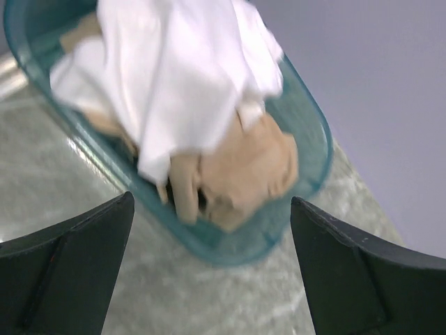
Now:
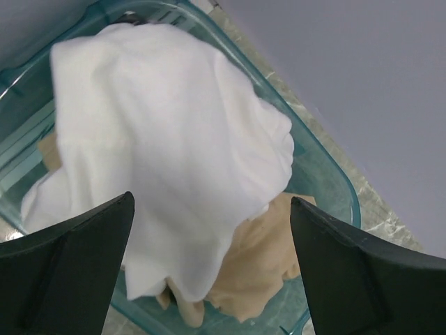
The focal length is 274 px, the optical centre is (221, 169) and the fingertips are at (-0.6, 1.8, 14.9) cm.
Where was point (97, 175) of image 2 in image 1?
[128, 48]
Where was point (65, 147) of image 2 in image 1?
[105, 17]
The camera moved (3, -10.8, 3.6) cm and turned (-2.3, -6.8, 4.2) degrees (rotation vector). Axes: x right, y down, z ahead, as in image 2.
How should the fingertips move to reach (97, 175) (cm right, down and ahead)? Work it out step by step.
Match in image 1: (128, 48)
Lens distortion: small
With the camera's turn undone = (128, 48) rotated by (2.3, 6.8, -4.2) degrees = (153, 45)
Parallax in y = 45 - 175 = -130 px
Pixels from centre = 45 - 169 = -124 px
Depth = (focal length × move down - pixels from centre × move ahead) / parallax = (274 × (-10.8) - (-124) × 3.6) / (-130) = (-2959.2 - (-446.4)) / (-130) = -2512.8 / (-130) = 19.3 cm
Right of the camera ≈ -8.9 cm
Down from the camera ≈ 0.4 cm
From the fingertips = (right, down, depth) - fingertips = (-8.9, 0.4, 19.3) - (-0.6, 1.8, 14.9) = (-8.3, -1.4, 4.4) cm
Would closing now pinch that exact spot? no
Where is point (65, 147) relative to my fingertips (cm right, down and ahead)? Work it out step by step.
Match in image 1: (105, 17)
Lens distortion: small
With the camera's turn undone = (105, 17) rotated by (2.3, 6.8, -4.2) degrees = (129, 17)
Parallax in y = 17 - 147 = -130 px
Pixels from centre = 17 - 169 = -152 px
Depth = (focal length × move down - pixels from centre × move ahead) / parallax = (274 × (-10.8) - (-152) × 3.6) / (-130) = (-2959.2 - (-547.2)) / (-130) = -2412 / (-130) = 18.6 cm
Right of the camera ≈ -10.8 cm
Down from the camera ≈ -1.5 cm
From the fingertips = (right, down, depth) - fingertips = (-10.8, -1.5, 18.6) - (-0.6, 1.8, 14.9) = (-10.2, -3.3, 3.7) cm
Would closing now pinch that exact spot? no
